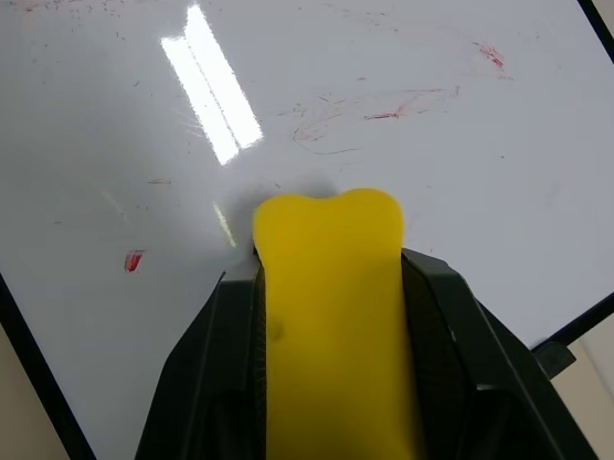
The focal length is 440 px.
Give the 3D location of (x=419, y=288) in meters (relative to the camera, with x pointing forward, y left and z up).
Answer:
(0.083, -0.021, -0.011)

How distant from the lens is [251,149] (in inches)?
4.43

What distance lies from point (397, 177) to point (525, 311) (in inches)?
2.00

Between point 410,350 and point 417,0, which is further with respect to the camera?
point 417,0

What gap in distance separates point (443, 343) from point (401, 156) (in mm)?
65

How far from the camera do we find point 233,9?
0.12m

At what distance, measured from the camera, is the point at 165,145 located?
0.349 feet

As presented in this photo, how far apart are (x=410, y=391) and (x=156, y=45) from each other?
10.0cm

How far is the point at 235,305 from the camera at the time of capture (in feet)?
0.25

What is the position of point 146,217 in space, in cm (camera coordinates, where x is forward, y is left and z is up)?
(10.3, 3.9, 0.3)

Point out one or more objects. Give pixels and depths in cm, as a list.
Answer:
- drawings [403, 106]: 12.5 cm

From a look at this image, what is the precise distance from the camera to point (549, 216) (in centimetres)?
12.8

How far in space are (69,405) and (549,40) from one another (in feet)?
0.54

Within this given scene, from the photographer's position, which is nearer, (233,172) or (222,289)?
(222,289)

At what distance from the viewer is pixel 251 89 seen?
0.375 feet

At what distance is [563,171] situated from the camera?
131 mm

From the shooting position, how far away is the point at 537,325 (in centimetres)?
12.2
